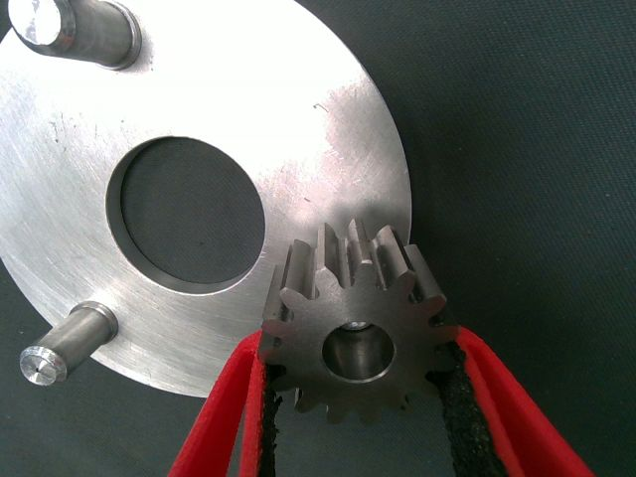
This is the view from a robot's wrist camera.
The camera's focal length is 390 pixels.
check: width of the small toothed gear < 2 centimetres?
no
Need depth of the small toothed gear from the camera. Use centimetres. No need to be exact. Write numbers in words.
nine centimetres
